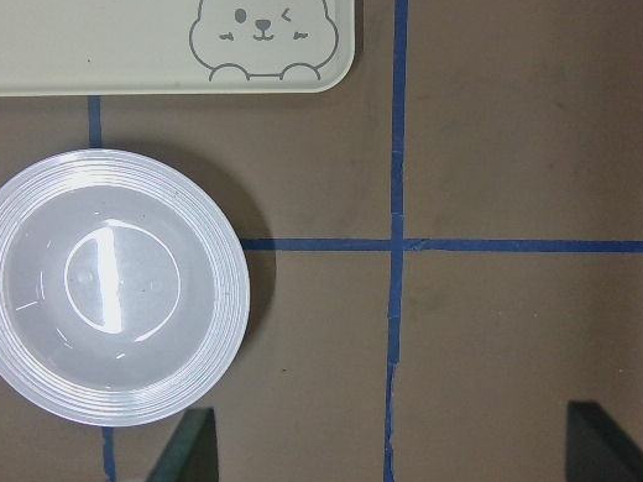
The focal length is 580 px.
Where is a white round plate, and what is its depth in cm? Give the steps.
Pixel: (108, 278)
Edge pixels: (106, 150), (106, 425)
Apparent span = 425 - 150 = 275 px
Real span ≈ 22.5 cm
Depth = focal length · real span / apparent span = 580 · 22.5 / 275 = 47.5 cm
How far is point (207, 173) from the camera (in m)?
0.47
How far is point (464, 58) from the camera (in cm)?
45.5
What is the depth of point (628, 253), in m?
0.48
